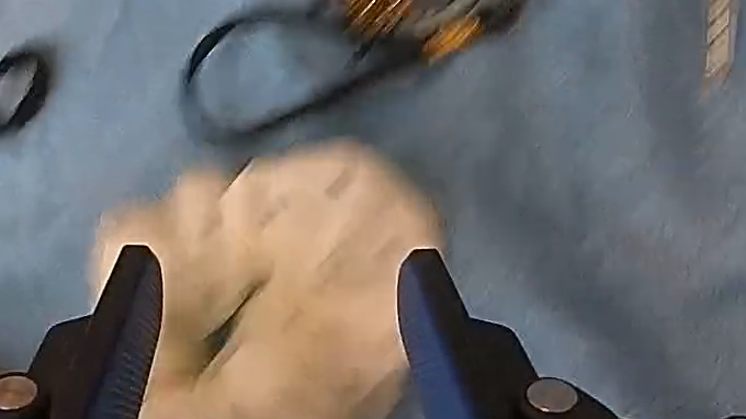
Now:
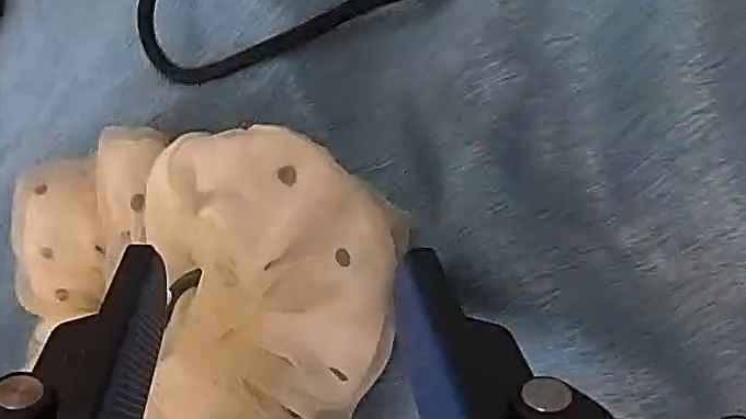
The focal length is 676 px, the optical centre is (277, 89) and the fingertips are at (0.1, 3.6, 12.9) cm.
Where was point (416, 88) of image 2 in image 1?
[415, 140]
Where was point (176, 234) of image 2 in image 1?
[227, 255]
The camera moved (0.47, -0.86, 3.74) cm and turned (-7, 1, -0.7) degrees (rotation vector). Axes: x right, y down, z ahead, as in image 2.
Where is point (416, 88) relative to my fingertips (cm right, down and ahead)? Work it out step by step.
Same point in image 1: (415, 140)
Lens distortion: small
Without the rotation = (415, 140) rotated by (7, -1, 0.7) degrees = (402, 59)
Parallax in y = 59 - 88 = -29 px
Pixels from centre = 59 - 89 = -30 px
Depth = (focal length · move down - pixels from centre · move ahead) / parallax = (676 · (-0.86) - (-30) · 3.74) / (-29) = (-581.36 - (-112.2)) / (-29) = -469.16 / (-29) = 16.2 cm
Right of the camera = (x - centre x) · depth / focal length = (416 - 277) · 16.2 / 676 = 3.3 cm
Down from the camera = (y - centre y) · depth / focal length = (88 - 89) · 16.2 / 676 = 0.0 cm
Offset = (right, down, depth) - fingertips = (3.3, 0.0, 16.2) - (0.1, 3.6, 12.9) = (3.2, -3.6, 3.3) cm
Between the fingers? no
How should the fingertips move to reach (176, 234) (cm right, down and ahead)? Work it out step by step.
Same point in image 1: (227, 255)
Lens distortion: small
Without the rotation = (227, 255) rotated by (7, -1, 0.7) degrees = (215, 169)
Parallax in y = 169 - 234 = -65 px
Pixels from centre = 169 - 89 = 80 px
Depth = (focal length · move down - pixels from centre · move ahead) / parallax = (676 · (-0.86) - 80 · 3.74) / (-65) = (-581.36 - 299.2) / (-65) = -880.56 / (-65) = 13.5 cm
Right of the camera = (x - centre x) · depth / focal length = (176 - 277) · 13.5 / 676 = -2.0 cm
Down from the camera = (y - centre y) · depth / focal length = (234 - 89) · 13.5 / 676 = 2.9 cm
Offset = (right, down, depth) - fingertips = (-2.0, 2.9, 13.5) - (0.1, 3.6, 12.9) = (-2.1, -0.7, 0.6) cm
Between the fingers? maybe
